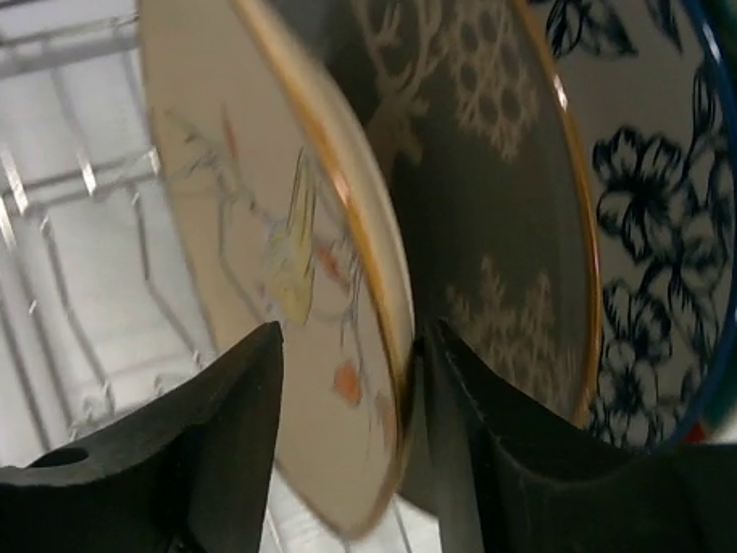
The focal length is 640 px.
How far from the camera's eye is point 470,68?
0.15 m

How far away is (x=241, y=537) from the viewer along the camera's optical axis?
10.4cm

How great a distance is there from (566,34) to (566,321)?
0.08 metres

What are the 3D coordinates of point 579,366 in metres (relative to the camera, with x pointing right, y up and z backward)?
(0.046, -0.019, -0.137)

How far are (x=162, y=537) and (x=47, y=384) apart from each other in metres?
0.26

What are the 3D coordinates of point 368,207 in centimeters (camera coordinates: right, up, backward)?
(0.0, 1.4, -13.1)

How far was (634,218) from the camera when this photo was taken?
0.17 meters

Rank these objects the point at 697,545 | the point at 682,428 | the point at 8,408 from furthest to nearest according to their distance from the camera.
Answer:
the point at 8,408 → the point at 682,428 → the point at 697,545

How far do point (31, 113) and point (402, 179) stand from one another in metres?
0.20

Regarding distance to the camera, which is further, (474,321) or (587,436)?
(474,321)

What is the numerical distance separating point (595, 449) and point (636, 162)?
0.11 metres

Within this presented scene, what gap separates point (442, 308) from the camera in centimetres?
20.1

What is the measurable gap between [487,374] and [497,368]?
0.233 ft

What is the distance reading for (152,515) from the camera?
6.3 cm

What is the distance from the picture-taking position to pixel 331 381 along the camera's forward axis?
16.9 cm

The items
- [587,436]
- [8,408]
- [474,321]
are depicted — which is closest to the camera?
[587,436]

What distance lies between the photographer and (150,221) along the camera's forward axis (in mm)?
306

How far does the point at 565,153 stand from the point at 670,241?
5.1cm

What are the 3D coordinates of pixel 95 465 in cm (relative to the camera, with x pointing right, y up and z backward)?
(-3.1, -2.1, -7.2)

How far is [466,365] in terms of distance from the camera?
11.6 cm

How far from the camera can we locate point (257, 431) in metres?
0.12

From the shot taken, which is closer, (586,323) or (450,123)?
(586,323)

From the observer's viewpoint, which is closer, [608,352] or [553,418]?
[553,418]
